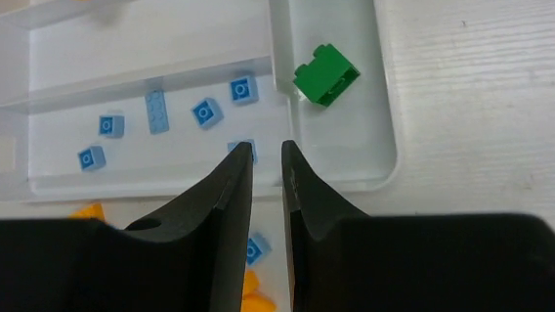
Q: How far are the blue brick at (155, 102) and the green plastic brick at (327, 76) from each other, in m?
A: 0.143 m
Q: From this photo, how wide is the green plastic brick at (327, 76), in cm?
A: 3.1 cm
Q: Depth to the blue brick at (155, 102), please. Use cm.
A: 29.4 cm
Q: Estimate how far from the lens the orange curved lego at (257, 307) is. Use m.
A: 0.249 m
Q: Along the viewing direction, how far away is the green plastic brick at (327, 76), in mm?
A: 220 mm
